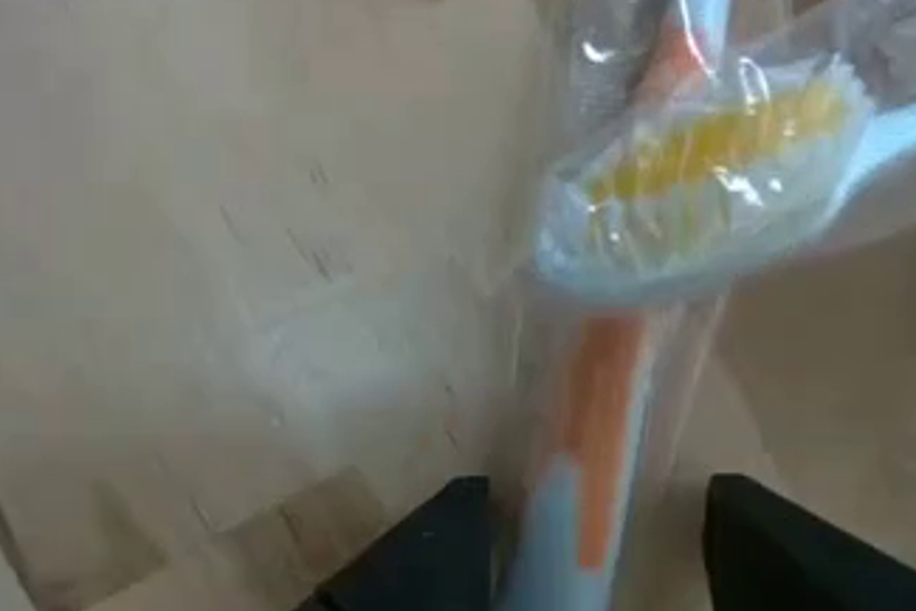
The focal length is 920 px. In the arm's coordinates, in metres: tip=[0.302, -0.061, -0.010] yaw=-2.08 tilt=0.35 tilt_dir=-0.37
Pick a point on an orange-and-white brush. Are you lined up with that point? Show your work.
Orange-and-white brush: pixel (607, 404)
Where the gripper would land: (619, 523)
Offset right in the image ~ -0.001 m
Offset up in the image ~ 0.014 m
Image right, in the arm's axes = (cos(yaw), sin(yaw)) = (cos(-2.08), sin(-2.08)) = (-0.487, -0.873)
Image up, in the arm's axes = (-sin(yaw), cos(yaw)) = (0.873, -0.487)
Move = offset right * image right + offset up * image up = -0.001 * (-0.487, -0.873) + 0.014 * (0.873, -0.487) = (0.013, -0.006) m
New position = tip + move = (0.302, -0.061) + (0.013, -0.006) = (0.315, -0.067) m
Distance to move = sqrt(0.013**2 + (-0.006)**2) = 0.014 m
Lined up (within 0.02 m)? 0.014 < 0.02, so yes
